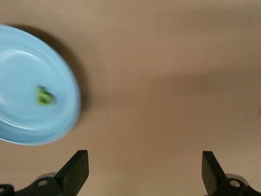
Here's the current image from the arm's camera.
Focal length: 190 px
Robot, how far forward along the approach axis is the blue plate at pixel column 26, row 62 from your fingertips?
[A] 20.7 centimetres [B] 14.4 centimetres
B
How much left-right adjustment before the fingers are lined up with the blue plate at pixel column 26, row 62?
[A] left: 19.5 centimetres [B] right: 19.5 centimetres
A
